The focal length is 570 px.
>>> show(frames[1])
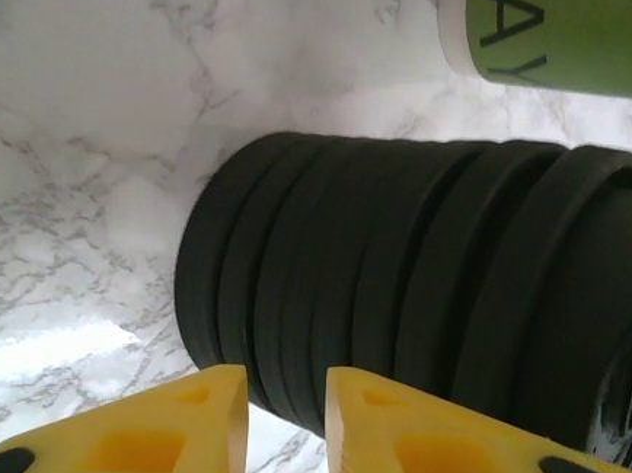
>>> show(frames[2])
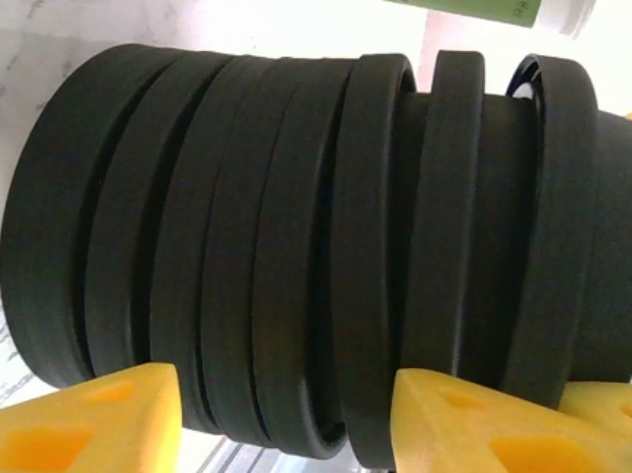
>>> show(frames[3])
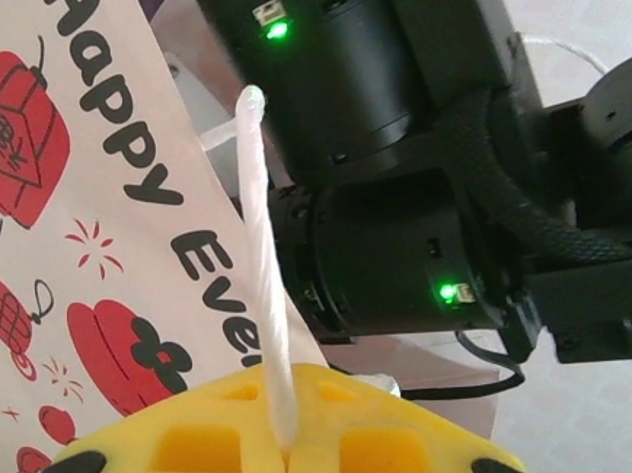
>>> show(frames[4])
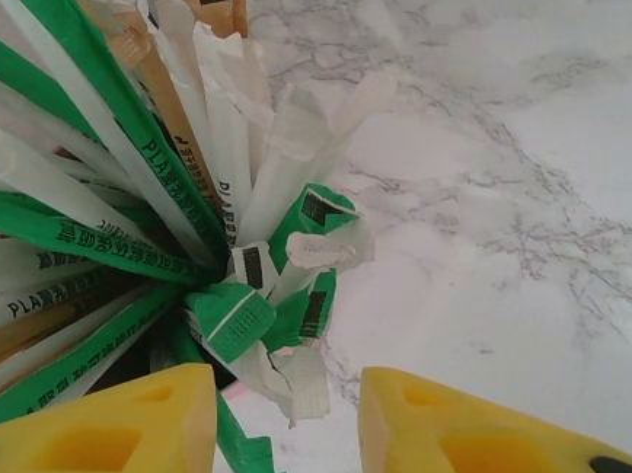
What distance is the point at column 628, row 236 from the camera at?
The point at column 628, row 236 appears at a camera distance of 32.4 cm.
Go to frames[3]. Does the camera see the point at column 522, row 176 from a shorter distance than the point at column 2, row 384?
Yes.
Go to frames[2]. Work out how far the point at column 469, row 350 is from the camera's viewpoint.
From where the picture was taken, the point at column 469, row 350 is about 9.1 cm away.
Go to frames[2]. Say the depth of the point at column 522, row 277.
The point at column 522, row 277 is at a depth of 8.8 cm.
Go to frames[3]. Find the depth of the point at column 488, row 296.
The camera sees the point at column 488, row 296 at a depth of 15.4 cm.
